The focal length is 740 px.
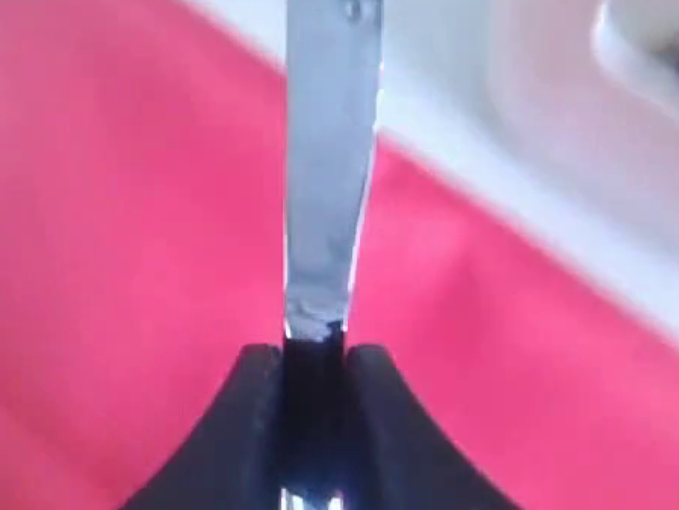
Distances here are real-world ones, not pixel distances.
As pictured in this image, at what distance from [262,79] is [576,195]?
4.70 inches

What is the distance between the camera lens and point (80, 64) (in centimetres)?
27.8

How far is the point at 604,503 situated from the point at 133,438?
150 millimetres

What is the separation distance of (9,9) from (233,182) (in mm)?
118

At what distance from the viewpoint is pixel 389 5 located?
0.278m

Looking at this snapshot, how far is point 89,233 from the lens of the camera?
26.7 cm

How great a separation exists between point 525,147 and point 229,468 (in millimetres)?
197

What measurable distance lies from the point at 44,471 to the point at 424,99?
0.183m

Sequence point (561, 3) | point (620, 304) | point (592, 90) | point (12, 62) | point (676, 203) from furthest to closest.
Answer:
1. point (12, 62)
2. point (620, 304)
3. point (676, 203)
4. point (592, 90)
5. point (561, 3)

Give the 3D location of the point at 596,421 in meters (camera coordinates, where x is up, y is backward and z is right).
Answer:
(-0.051, -0.243, 0.080)

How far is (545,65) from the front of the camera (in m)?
0.194

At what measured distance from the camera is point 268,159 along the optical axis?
0.267 meters

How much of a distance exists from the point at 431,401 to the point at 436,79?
114 mm

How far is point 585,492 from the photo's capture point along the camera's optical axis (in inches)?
9.44

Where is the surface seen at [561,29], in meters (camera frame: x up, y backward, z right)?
(0.053, -0.173, 0.052)

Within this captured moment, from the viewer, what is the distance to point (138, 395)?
25.5 centimetres

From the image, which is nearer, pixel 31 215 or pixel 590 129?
pixel 590 129

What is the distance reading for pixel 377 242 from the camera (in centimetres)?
25.8

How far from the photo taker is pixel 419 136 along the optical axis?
268 mm

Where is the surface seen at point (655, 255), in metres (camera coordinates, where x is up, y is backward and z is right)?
(0.000, -0.255, 0.105)

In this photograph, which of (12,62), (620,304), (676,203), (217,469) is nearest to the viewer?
(217,469)
